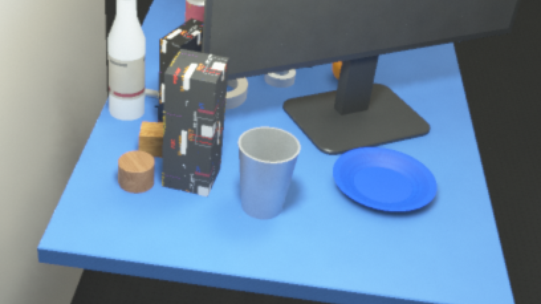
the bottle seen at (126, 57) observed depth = 1248 mm.
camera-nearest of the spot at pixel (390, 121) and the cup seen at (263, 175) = The cup seen at (263, 175).
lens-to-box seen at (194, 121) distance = 1102 mm.
